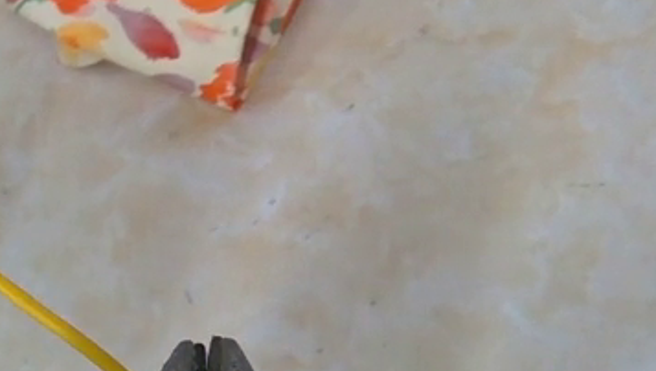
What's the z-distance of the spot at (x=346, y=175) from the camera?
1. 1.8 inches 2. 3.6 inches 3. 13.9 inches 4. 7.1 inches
3.

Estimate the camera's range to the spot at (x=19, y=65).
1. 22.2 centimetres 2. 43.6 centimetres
2.

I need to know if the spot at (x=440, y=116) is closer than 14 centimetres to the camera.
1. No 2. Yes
1.

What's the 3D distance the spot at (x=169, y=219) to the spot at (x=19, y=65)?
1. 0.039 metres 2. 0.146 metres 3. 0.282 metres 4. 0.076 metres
2.

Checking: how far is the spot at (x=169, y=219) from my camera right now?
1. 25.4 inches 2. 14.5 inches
2.

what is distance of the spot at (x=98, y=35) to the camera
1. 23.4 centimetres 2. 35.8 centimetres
2.

